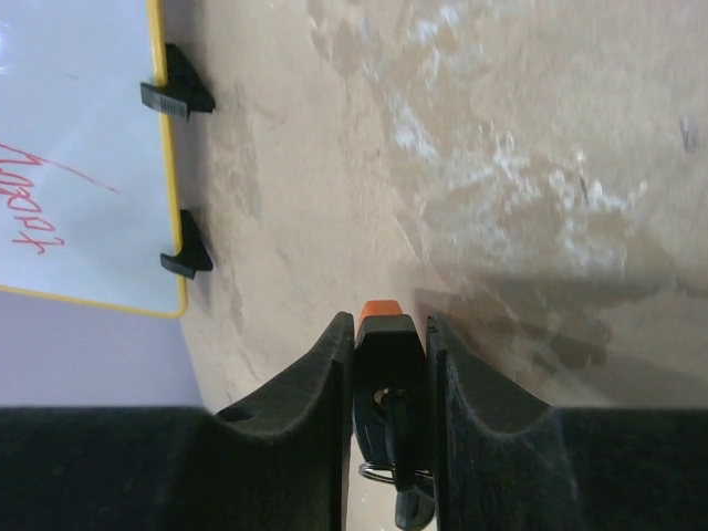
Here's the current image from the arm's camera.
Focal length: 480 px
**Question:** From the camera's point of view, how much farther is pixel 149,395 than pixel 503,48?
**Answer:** About 60.6cm.

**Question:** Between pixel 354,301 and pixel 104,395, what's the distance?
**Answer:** About 60.2cm.

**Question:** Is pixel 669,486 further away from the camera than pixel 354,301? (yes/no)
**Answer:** No.

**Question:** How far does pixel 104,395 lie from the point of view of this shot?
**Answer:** About 69.0cm.

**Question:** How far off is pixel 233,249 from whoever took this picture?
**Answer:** About 35.9cm.

